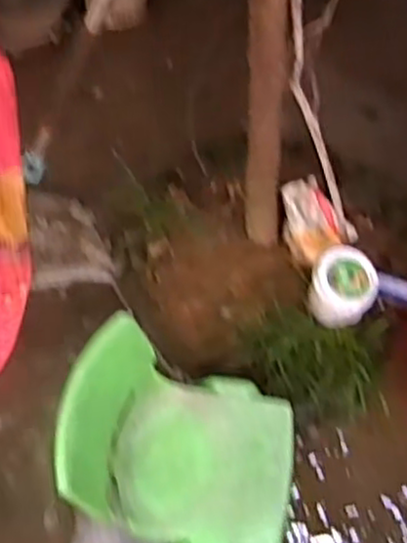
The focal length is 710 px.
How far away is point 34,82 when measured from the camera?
6.310 ft

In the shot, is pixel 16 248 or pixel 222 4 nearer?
pixel 16 248

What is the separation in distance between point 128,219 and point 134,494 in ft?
2.20

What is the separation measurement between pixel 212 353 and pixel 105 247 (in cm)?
34.2

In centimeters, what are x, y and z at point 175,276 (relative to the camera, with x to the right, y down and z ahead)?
(-6.4, 1.2, 161.0)

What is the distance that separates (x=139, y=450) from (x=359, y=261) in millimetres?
591

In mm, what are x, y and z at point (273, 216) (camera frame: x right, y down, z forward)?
(154, -121, 1565)

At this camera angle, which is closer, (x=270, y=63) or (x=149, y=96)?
(x=270, y=63)

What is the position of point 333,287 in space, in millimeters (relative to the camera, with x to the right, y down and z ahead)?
(263, 32, 1450)

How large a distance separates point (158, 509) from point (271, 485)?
0.20 metres

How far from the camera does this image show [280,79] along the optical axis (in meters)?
1.21

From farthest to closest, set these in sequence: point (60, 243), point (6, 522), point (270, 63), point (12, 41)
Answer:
point (12, 41), point (60, 243), point (6, 522), point (270, 63)

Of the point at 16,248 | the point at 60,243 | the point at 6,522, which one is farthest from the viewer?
the point at 60,243

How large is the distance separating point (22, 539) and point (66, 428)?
465mm

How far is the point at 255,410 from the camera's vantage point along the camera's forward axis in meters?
1.22

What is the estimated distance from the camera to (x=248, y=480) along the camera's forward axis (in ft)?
3.81

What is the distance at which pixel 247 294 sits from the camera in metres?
1.48

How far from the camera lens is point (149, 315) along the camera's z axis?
5.395ft

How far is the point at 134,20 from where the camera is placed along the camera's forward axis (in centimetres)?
190.2

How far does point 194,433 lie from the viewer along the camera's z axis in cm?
126.1

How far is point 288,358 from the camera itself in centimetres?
141.6

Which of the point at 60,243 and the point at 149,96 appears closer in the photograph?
the point at 60,243

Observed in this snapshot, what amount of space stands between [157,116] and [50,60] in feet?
1.14
